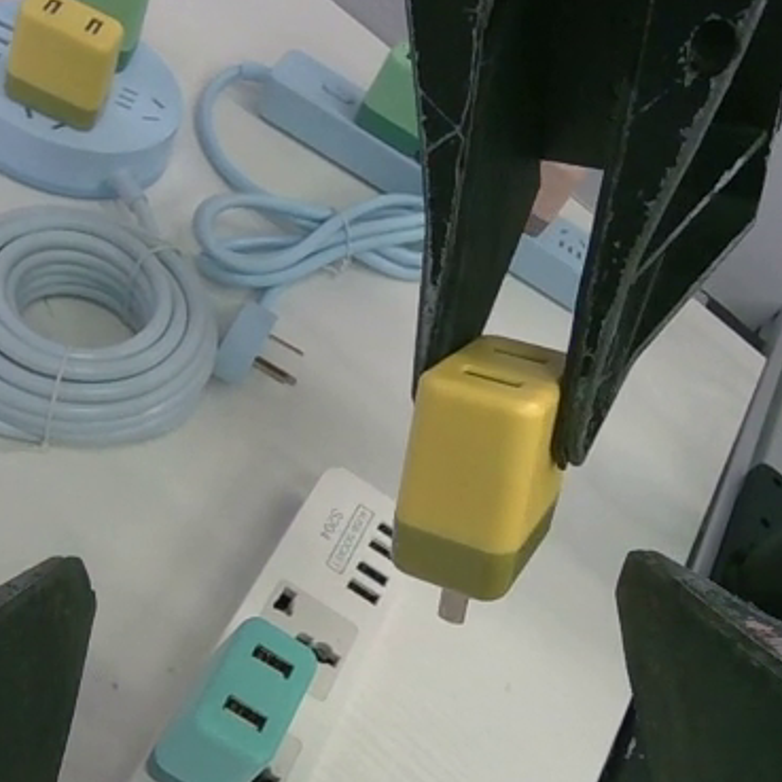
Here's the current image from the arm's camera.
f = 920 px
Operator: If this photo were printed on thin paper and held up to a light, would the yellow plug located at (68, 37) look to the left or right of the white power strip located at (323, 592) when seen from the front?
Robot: Left
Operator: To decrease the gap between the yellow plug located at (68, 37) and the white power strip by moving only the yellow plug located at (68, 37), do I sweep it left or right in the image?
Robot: Right
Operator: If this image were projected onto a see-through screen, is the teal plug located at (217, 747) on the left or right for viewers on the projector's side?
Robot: Left
